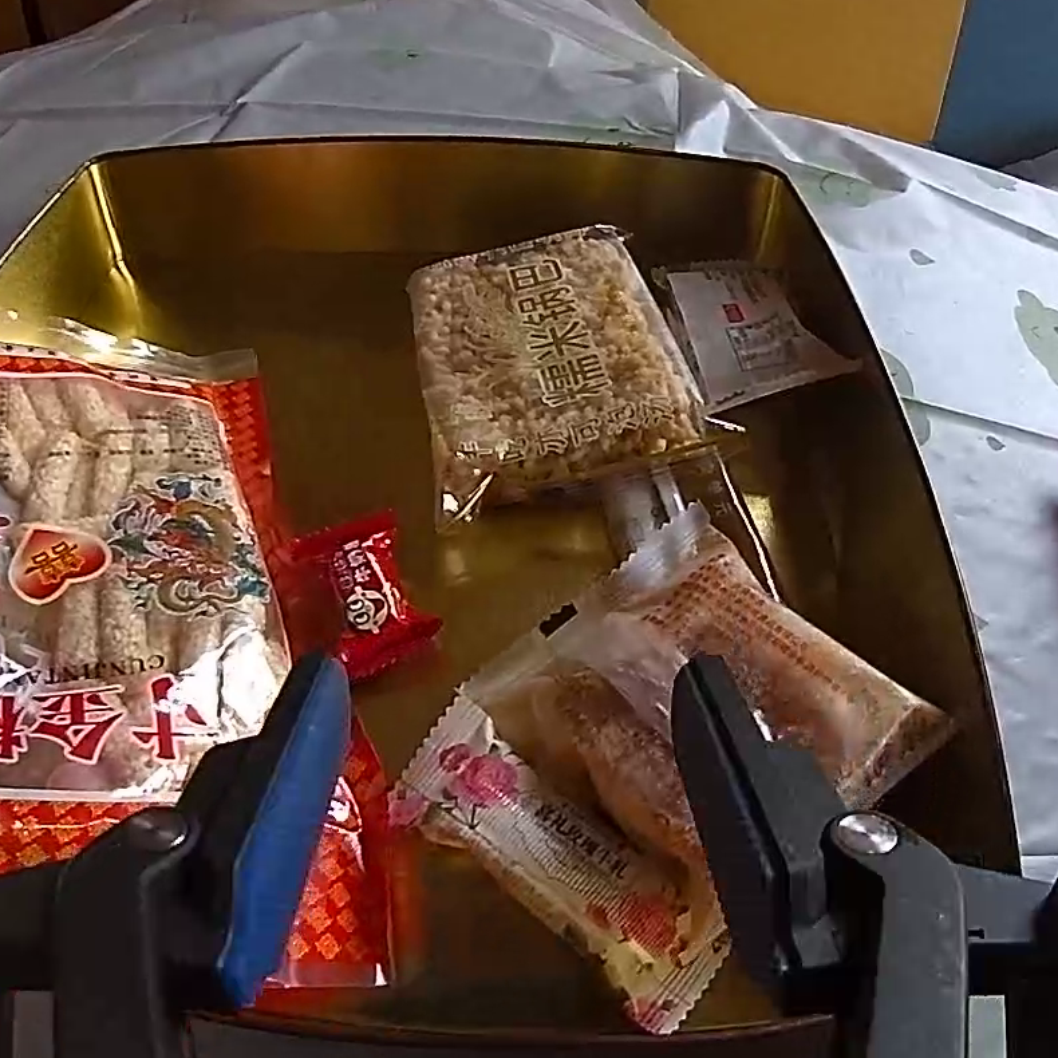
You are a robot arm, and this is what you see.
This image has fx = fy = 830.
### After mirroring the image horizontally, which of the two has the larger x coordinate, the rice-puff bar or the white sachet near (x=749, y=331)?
The rice-puff bar.

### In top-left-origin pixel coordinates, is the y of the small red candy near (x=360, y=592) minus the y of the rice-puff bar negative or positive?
Positive.

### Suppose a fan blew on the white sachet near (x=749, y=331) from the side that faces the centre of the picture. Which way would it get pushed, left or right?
Right.

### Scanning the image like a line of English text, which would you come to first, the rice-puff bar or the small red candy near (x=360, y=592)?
The small red candy.

